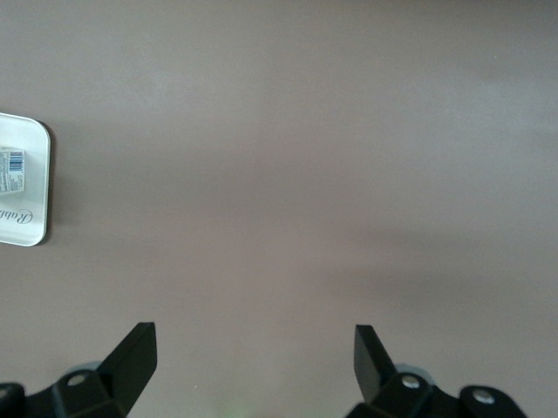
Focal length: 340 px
lens-to-point at (150, 244) distance - 590 mm
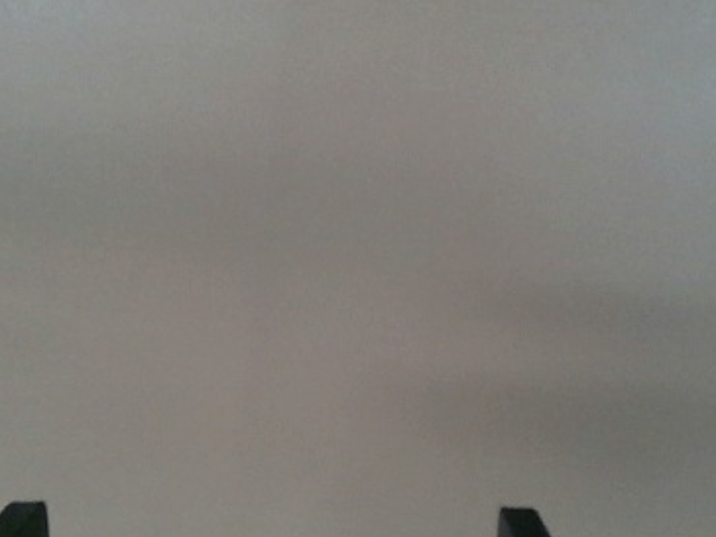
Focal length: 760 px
lens-to-point at (663, 392) distance - 607 mm
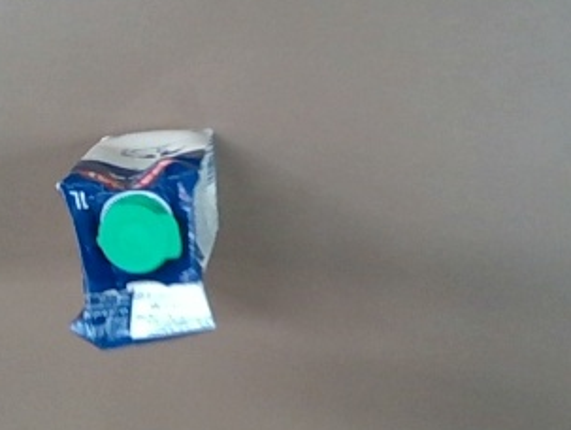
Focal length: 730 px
lens-to-point at (12, 238) distance - 488 mm
